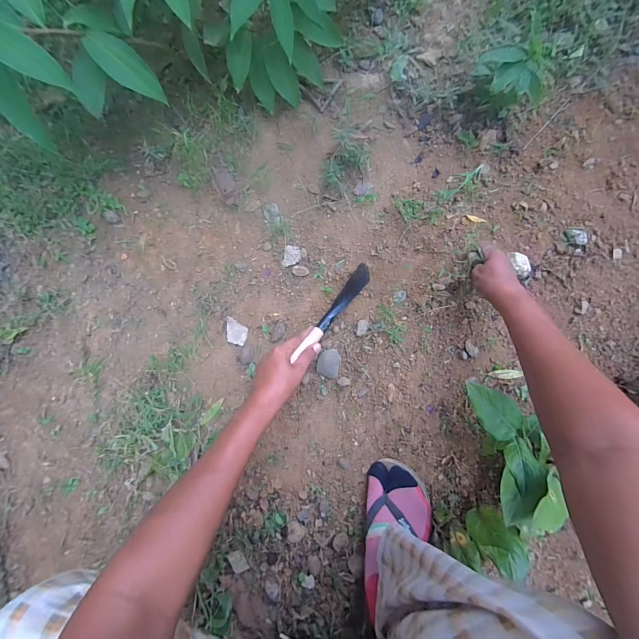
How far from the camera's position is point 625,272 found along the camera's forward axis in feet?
1.824

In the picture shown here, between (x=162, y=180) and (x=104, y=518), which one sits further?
(x=162, y=180)

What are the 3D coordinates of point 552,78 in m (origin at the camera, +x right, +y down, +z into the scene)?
(0.482, -0.497, 0.629)

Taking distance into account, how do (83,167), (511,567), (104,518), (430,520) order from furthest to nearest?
(83,167)
(104,518)
(430,520)
(511,567)

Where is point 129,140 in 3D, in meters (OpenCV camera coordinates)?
(-0.427, -0.402, 0.685)

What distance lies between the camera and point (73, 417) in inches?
24.49

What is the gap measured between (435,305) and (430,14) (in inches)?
25.94

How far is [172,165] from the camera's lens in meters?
0.674

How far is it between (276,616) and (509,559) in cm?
39.9

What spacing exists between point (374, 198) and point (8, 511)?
0.952 m

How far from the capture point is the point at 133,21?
470 millimetres

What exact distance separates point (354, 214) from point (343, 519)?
577 millimetres

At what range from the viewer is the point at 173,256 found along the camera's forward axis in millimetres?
655

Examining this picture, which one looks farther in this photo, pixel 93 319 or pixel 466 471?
pixel 93 319

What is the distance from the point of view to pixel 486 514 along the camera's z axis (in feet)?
1.435

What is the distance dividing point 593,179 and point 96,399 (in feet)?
3.556

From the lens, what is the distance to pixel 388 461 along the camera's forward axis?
1.747 feet

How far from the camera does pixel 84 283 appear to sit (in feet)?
2.171

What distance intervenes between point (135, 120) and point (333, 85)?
45.3 centimetres

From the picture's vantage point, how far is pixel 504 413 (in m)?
0.448

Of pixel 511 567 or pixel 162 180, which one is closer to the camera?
pixel 511 567

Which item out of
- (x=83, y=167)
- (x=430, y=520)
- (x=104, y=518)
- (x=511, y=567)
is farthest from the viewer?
(x=83, y=167)

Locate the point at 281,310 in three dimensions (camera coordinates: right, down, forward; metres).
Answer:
(-0.077, -0.019, 0.620)
